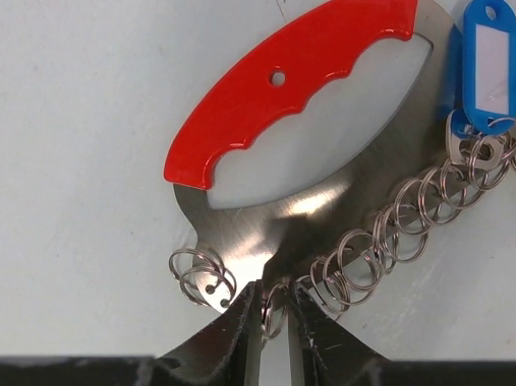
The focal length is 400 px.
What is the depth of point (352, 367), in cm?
7.4
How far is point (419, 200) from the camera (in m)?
0.153
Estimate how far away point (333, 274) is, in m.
0.162
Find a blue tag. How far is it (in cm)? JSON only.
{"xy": [491, 25], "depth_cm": 13.9}
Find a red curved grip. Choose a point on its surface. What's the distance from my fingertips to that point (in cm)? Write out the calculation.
Where the fingertips would meet: at (274, 291), depth ≈ 14.9 cm
Red curved grip: at (317, 50), depth ≈ 15.1 cm
Forward = object depth - fingertip depth = 15.1 - 14.9 = 0.2 cm
Right of the fingertips ≈ 1.6 cm
Down from the fingertips ≈ -9.2 cm
Straight-line distance = √(forward² + right² + down²) = √(0.2² + 1.6² + (-9.2)²) = 9.3 cm
